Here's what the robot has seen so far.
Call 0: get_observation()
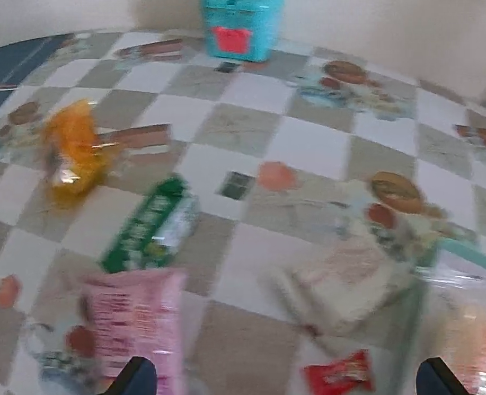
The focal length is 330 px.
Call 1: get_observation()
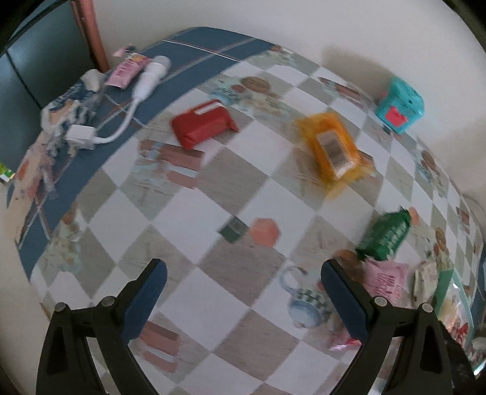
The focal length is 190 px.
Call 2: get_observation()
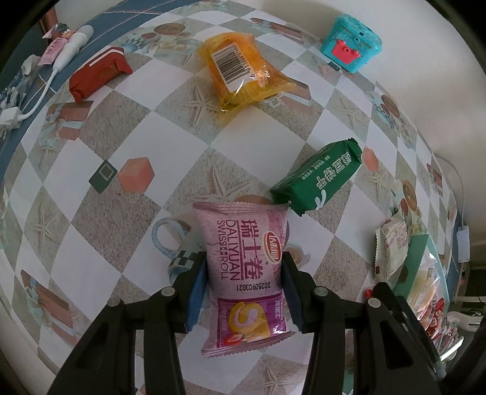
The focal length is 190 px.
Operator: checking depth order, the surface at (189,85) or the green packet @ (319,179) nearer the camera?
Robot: green packet @ (319,179)
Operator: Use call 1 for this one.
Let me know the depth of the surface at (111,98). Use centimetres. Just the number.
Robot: 25.8
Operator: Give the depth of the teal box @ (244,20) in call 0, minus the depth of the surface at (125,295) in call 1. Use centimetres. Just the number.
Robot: 24.2
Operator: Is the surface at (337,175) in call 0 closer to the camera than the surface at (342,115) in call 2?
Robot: no
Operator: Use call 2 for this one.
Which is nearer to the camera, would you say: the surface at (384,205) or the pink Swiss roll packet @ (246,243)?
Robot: pink Swiss roll packet @ (246,243)
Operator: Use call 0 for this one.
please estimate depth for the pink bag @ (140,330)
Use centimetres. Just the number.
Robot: 15.1
